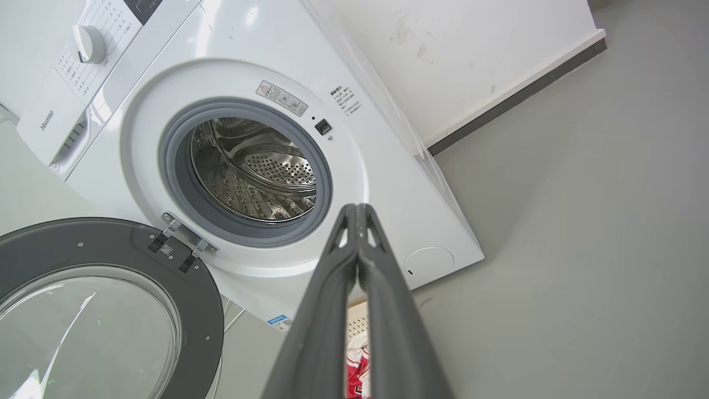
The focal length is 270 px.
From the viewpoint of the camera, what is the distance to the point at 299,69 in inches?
16.05

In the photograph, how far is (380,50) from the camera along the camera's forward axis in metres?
0.922

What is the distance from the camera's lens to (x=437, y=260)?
24.67 inches

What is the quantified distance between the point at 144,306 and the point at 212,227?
19.5 centimetres

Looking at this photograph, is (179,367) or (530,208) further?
(530,208)

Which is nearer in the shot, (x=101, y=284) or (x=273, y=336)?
(x=101, y=284)

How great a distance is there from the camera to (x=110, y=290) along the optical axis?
485mm

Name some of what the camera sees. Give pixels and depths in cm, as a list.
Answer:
- door (111,250): 50.4 cm

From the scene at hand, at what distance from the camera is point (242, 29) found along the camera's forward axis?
1.257ft

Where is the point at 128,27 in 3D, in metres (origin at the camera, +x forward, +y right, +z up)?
(0.396, -0.335, 0.251)

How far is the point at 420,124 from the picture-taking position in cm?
105.5

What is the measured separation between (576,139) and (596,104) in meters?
0.149

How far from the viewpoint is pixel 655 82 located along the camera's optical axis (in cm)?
67.4

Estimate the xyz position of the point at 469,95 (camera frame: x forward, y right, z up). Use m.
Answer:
(0.990, 0.428, 0.366)

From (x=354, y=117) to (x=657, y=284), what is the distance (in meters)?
0.564

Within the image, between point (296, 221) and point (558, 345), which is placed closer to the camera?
point (558, 345)

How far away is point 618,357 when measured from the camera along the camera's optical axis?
392 mm

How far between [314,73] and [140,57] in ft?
0.897
